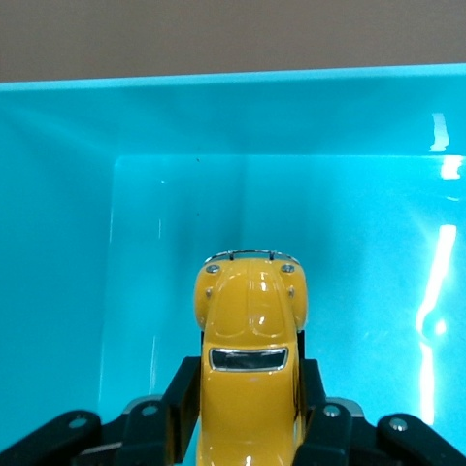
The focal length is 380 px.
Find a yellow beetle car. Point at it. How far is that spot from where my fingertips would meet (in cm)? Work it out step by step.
Where the fingertips would meet: at (250, 379), depth ≈ 16.4 cm
Yellow beetle car: at (252, 290), depth ≈ 14.9 cm
Ahead = object depth − fingertip depth = 14.9 − 16.4 = -1.5 cm
Right of the fingertips ≈ 0.2 cm
Down from the fingertips ≈ -4.1 cm
Total distance = √(ahead² + right² + down²) = √((-1.5)² + 0.2² + (-4.1)²) = 4.4 cm
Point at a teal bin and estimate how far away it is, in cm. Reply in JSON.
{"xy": [420, 189], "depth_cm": 23.1}
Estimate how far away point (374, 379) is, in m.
0.233
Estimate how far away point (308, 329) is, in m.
0.242
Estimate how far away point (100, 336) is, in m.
0.269
